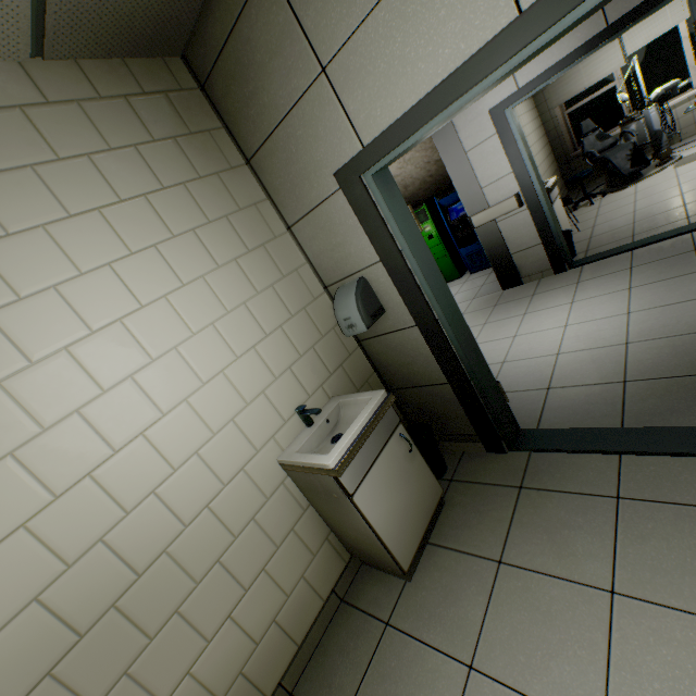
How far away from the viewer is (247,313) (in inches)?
84.4

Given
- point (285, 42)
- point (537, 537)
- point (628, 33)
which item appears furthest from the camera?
point (628, 33)

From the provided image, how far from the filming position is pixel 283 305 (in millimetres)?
2334

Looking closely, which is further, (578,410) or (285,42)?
(578,410)

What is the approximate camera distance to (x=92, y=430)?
1.54 metres

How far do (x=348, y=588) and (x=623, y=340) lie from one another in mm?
2824

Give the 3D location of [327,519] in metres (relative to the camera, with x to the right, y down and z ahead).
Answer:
(-0.13, 1.07, 2.18)

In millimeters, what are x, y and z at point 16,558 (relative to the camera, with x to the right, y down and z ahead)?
(-1249, 794, 1312)

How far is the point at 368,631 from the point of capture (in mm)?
1946

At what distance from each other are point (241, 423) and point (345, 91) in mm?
1833

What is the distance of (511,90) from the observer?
3.86 metres

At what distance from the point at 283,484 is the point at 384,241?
5.17ft

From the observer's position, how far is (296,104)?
6.31ft

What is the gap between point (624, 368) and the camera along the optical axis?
102 inches

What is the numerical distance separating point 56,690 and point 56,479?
30.4 inches

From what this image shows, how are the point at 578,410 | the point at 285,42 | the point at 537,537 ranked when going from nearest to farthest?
the point at 285,42 < the point at 537,537 < the point at 578,410

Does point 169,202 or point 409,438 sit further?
point 409,438

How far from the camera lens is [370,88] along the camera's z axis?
1672mm

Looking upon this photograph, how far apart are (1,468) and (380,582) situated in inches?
78.8

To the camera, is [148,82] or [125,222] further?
[148,82]

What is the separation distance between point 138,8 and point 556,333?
3.86 metres

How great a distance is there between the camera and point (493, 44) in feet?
4.36

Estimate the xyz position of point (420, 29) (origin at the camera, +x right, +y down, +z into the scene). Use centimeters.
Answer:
(30, -132, 144)
